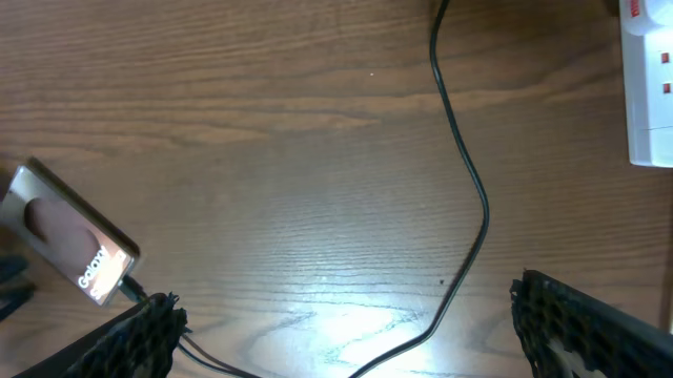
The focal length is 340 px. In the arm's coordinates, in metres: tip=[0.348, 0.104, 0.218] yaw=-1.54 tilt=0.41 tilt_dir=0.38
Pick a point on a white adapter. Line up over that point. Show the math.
White adapter: at (657, 152)
Spot straight below the gripper: (371, 214)
Error right in the picture ≈ 0.215 m
Error up in the picture ≈ 0.055 m
Picture right, in the arm's axes = (cos(yaw), sin(yaw)) = (cos(-1.54), sin(-1.54)) = (0.031, -1.000)
Picture up, in the arm's axes = (-sin(yaw), cos(yaw)) = (1.000, 0.031)
Move = error right × picture right + error up × picture up = 0.215 × (0.031, -1.000) + 0.055 × (1.000, 0.031) = (0.062, -0.213) m
Target = tip + move = (0.348, 0.104) + (0.062, -0.213) = (0.410, -0.109) m
Distance to move = √(0.062² + (-0.213)²) = 0.222 m
Already lined up (within 0.02 m)? 0.222 ≥ 0.02, so no
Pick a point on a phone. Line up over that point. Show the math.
Phone: at (47, 214)
Spot straight below the gripper: (371, 214)
Error right in the picture ≈ -0.343 m
Error up in the picture ≈ -0.005 m
Picture right, in the arm's axes = (cos(yaw), sin(yaw)) = (cos(-1.54), sin(-1.54)) = (0.031, -1.000)
Picture up, in the arm's axes = (-sin(yaw), cos(yaw)) = (1.000, 0.031)
Move = error right × picture right + error up × picture up = -0.343 × (0.031, -1.000) + (-0.005) × (1.000, 0.031) = (-0.016, 0.343) m
Target = tip + move = (0.348, 0.104) + (-0.016, 0.343) = (0.332, 0.447) m
Distance to move = √((-0.016)² + 0.343²) = 0.343 m
Already lined up (within 0.02 m)? 0.343 ≥ 0.02, so no
